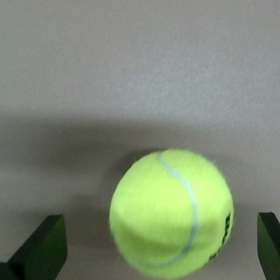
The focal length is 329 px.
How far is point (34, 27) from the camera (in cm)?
20.8
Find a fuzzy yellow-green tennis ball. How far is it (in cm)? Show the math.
Position in the image: (171, 212)
Edges: (132, 265), (210, 161)
Size in the image = sqrt((210 - 132)**2 + (265 - 161)**2) = 130 px
Physical size ~ 6.6 cm
Depth = focal length * physical size / size in the image = 329 * 6.6 / 130 = 16.7 cm
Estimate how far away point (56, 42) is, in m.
0.208
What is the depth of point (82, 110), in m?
0.208
